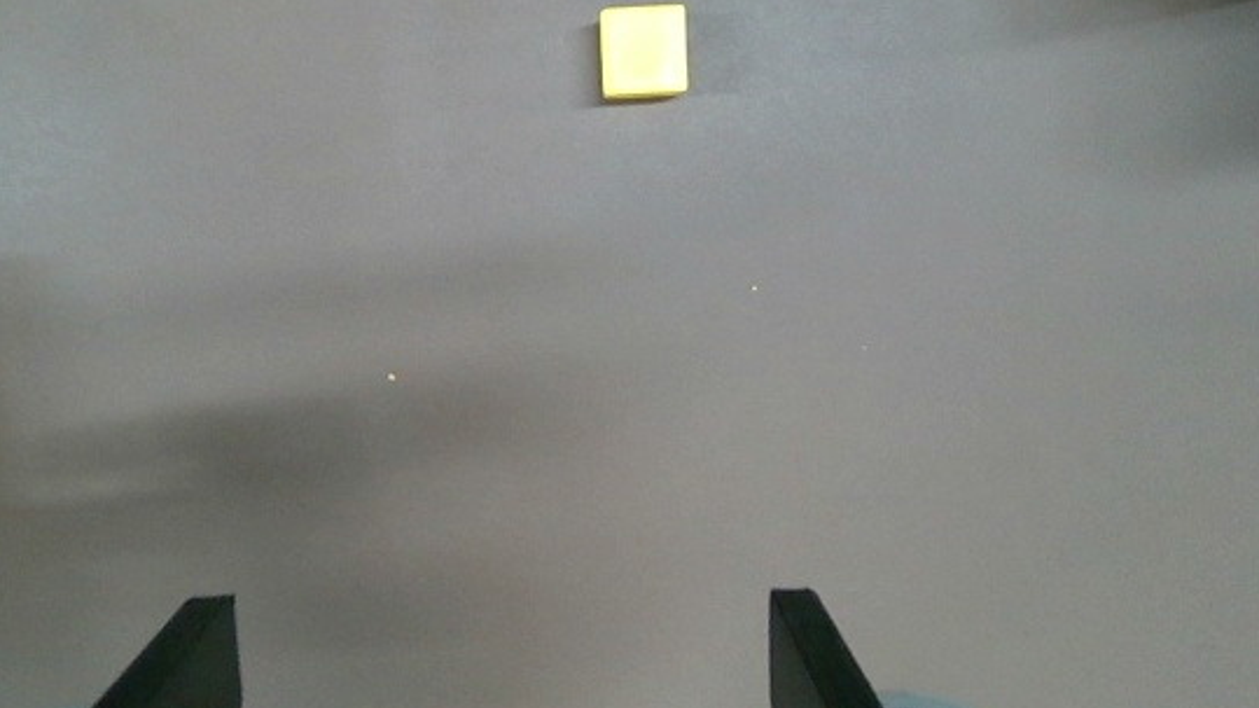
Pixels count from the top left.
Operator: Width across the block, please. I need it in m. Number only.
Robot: 0.050
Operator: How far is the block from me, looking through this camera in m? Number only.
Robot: 0.515
